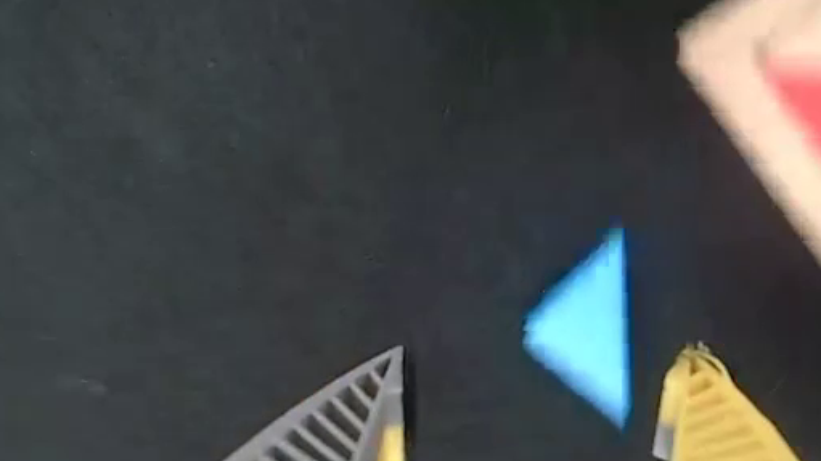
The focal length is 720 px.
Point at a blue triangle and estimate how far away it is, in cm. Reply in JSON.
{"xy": [575, 331], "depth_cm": 19.4}
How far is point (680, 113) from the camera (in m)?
0.17
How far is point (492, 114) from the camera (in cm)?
18.3
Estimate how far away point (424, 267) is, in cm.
19.9
